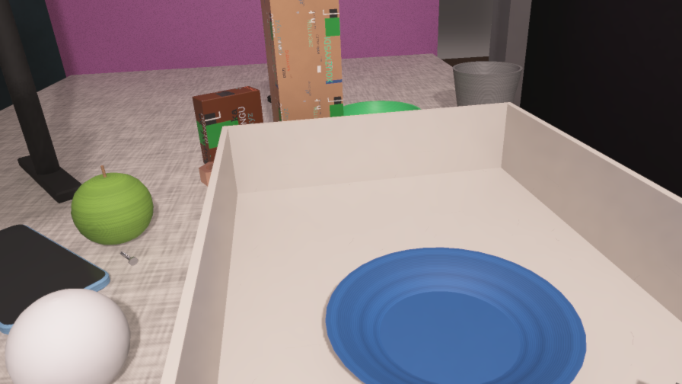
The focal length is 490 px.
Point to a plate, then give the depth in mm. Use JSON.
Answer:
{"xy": [454, 321], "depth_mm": 316}

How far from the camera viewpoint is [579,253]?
1.273 ft

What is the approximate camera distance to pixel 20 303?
352 mm

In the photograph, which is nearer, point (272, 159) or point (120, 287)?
point (120, 287)

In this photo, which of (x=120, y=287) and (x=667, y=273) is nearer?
(x=667, y=273)

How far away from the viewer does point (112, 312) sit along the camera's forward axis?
0.275 meters

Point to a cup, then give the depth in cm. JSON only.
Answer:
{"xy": [486, 84], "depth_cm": 62.7}

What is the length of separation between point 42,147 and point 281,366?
0.425 metres

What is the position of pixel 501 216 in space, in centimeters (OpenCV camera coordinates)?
(14.5, 2.2, 44.7)

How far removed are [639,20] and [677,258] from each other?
26.56 inches

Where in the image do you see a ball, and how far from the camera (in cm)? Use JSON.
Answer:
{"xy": [68, 340], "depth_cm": 25.2}

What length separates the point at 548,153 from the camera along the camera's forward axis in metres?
0.449

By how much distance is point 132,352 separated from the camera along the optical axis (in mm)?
314

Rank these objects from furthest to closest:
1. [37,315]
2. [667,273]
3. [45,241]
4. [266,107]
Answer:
[266,107] > [45,241] > [667,273] > [37,315]

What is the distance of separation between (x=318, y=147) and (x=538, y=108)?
880mm

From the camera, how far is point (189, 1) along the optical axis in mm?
1125

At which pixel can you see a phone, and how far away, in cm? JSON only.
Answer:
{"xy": [39, 271], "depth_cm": 38.9}

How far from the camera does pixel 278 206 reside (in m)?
0.485

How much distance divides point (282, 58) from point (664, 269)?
1.209 ft

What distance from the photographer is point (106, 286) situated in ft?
1.248

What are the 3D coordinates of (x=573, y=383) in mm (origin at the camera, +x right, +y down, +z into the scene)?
(128, 105, 272)
